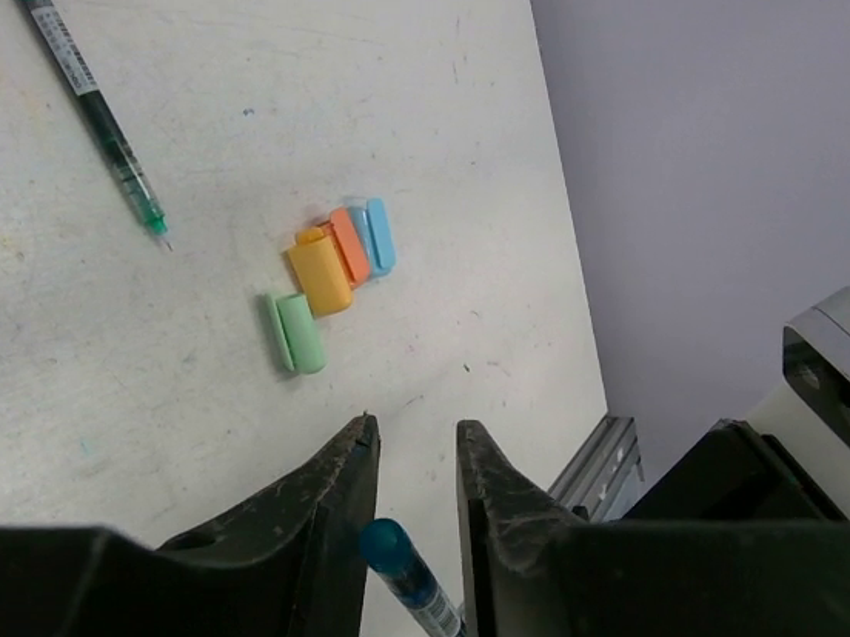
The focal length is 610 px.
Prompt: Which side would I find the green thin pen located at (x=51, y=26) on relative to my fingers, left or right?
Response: Left for the green thin pen located at (x=51, y=26).

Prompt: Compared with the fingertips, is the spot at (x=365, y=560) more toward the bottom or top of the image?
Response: The spot at (x=365, y=560) is closer to the bottom edge than the fingertips.

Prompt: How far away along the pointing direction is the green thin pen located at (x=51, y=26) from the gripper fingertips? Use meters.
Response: That'd be 0.153m.

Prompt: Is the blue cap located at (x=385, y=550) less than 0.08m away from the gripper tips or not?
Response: Yes

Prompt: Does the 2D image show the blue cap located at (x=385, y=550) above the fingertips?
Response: No.

